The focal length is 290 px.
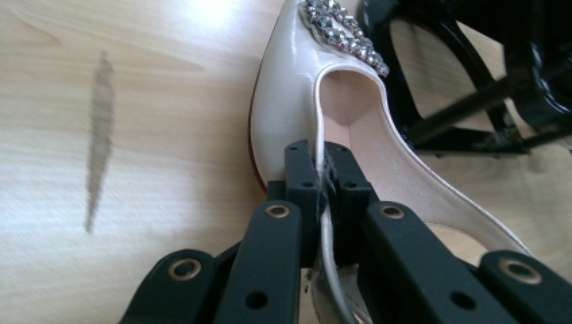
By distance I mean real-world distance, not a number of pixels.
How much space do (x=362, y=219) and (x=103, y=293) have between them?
107 mm

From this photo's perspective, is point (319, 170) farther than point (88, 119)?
No

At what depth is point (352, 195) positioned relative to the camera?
8.1 cm

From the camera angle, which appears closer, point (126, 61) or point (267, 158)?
point (267, 158)

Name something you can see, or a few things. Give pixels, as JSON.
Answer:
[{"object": "rhinestone band", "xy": [340, 31]}]

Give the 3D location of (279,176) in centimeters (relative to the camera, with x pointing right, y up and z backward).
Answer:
(-0.3, -0.6, -12.1)

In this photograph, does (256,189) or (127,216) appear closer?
(127,216)

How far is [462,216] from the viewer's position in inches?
5.14

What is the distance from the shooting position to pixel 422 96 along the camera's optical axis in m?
0.317

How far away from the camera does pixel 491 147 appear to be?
338 mm

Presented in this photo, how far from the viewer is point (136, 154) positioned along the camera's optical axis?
5.63 inches

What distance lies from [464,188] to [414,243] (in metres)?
0.277

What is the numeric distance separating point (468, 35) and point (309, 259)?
0.547 m

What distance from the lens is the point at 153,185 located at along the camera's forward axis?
142 millimetres

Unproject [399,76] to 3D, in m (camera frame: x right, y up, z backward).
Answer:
(0.110, 0.083, -0.281)

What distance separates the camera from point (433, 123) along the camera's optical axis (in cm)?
23.1

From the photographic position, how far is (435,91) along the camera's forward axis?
1.109ft

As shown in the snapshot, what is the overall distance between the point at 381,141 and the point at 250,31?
0.417ft
